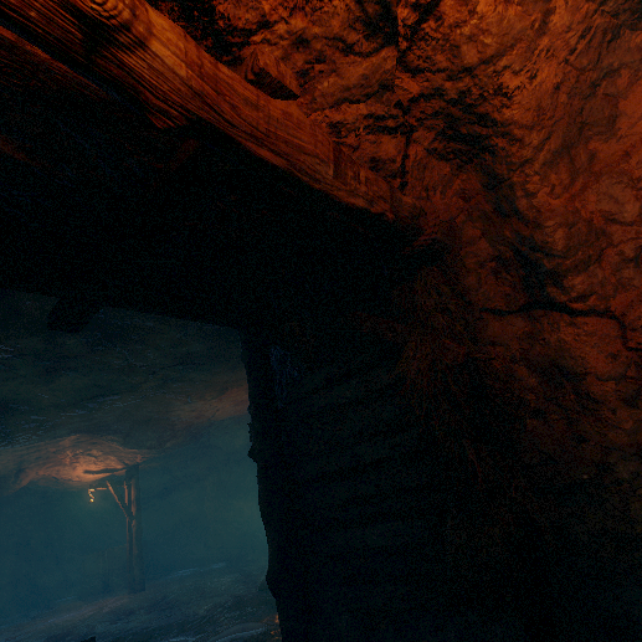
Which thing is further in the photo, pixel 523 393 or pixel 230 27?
pixel 523 393

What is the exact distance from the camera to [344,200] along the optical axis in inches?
102

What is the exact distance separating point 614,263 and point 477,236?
1108mm

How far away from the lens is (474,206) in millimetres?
3559

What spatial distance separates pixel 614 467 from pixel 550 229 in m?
1.90

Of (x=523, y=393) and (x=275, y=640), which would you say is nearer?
(x=523, y=393)

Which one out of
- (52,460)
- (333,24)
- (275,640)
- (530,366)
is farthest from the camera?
(52,460)

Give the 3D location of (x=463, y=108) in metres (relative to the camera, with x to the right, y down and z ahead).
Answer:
(1.07, -1.56, 2.96)

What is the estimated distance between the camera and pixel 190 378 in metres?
8.79

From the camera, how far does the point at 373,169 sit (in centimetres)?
328

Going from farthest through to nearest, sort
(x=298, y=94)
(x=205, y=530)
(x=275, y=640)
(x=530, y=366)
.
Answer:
1. (x=205, y=530)
2. (x=275, y=640)
3. (x=530, y=366)
4. (x=298, y=94)

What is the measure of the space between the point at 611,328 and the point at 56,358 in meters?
7.66

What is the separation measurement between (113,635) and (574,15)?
12829mm

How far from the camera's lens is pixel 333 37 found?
8.26 feet

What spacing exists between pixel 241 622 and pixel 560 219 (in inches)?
333

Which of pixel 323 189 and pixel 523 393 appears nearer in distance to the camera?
pixel 323 189

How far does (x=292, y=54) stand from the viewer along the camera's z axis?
8.53 ft

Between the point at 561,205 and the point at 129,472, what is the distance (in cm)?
1833

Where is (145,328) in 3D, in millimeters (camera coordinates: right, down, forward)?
(-2788, 142, 6594)

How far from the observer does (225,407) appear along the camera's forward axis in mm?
12288

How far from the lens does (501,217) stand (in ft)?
11.2

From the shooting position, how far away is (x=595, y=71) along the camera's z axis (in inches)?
113

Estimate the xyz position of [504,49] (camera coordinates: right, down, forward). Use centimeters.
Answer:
(120, -176, 260)
